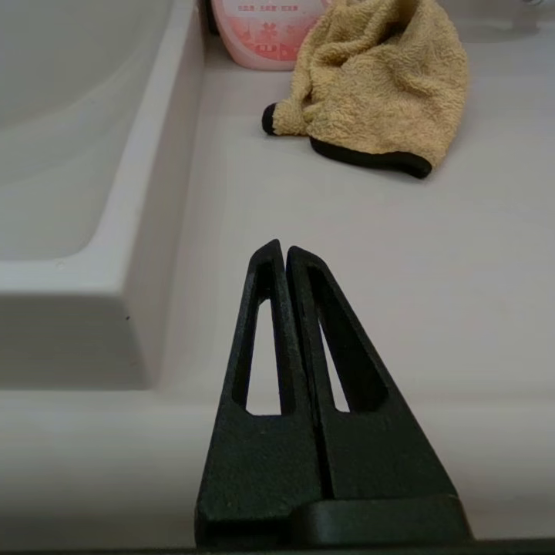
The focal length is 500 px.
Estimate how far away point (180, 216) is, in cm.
27.0
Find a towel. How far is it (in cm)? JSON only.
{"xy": [372, 105], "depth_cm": 31.8}
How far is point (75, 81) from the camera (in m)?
0.410
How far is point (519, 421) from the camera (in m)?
0.185
